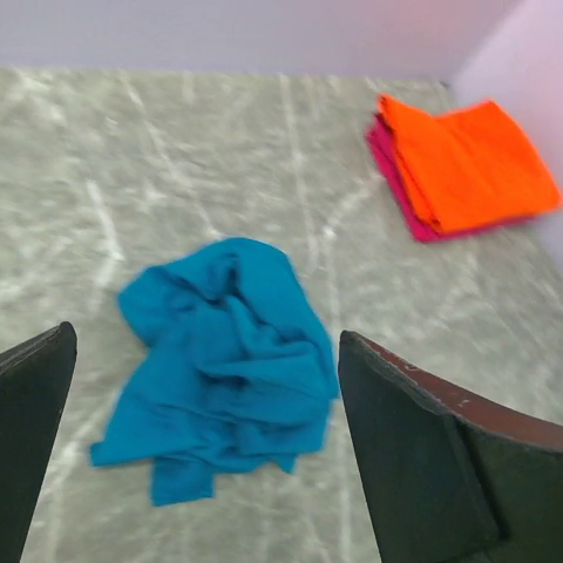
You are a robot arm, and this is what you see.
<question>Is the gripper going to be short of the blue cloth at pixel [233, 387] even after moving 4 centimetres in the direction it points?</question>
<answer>Yes</answer>
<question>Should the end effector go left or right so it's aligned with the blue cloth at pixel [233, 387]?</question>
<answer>Right</answer>
